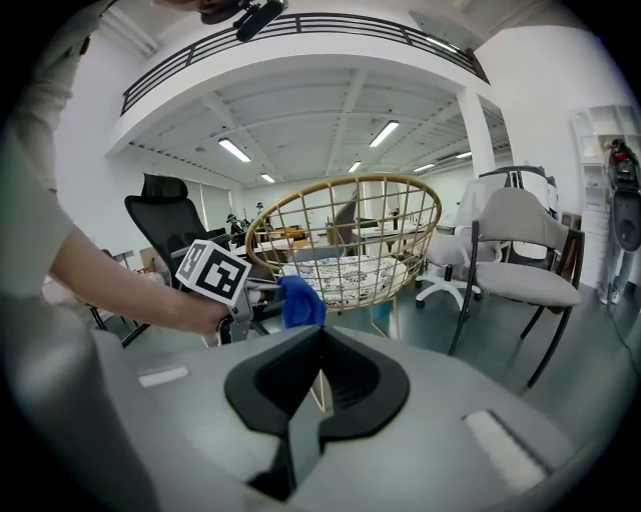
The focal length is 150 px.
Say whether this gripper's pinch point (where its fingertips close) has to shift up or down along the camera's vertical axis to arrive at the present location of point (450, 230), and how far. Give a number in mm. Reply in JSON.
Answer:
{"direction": "up", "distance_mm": 310}

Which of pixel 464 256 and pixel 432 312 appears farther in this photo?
pixel 432 312

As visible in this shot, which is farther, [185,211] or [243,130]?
[243,130]

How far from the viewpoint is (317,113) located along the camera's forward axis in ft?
6.62

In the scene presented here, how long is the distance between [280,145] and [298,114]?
1.35 metres

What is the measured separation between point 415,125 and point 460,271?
3485mm

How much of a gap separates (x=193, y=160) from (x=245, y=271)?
4.78 metres

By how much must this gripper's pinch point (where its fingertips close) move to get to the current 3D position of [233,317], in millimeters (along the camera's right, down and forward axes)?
(-115, 35, 75)

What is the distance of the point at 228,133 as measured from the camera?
203.9cm

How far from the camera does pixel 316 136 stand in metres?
3.03

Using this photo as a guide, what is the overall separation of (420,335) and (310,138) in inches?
161.62

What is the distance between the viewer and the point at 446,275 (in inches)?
36.46

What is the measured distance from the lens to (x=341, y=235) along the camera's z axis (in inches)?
32.27

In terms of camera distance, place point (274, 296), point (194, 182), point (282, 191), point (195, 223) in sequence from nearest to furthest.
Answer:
point (274, 296) → point (195, 223) → point (194, 182) → point (282, 191)

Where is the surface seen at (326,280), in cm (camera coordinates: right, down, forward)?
(1.2, 9.5, 53.1)

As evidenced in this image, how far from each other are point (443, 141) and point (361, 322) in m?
5.22

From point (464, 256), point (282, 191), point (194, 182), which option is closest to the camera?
point (464, 256)

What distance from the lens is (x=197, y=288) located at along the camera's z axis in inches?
5.73

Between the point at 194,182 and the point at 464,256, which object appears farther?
the point at 194,182

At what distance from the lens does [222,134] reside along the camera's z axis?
1.99m

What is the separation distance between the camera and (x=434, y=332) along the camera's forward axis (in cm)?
69.2

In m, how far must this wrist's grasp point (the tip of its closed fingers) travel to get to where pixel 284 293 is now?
0.19

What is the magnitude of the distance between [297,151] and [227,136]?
1958 mm

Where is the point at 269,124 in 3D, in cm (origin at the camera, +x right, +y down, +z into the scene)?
(-100.7, -248.1, 228.8)

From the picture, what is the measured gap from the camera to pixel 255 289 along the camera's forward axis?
222 mm

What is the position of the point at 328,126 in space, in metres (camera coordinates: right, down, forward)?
(0.114, -2.701, 2.646)

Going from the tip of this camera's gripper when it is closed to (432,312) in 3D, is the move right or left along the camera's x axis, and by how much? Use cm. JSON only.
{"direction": "right", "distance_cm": 73.7}
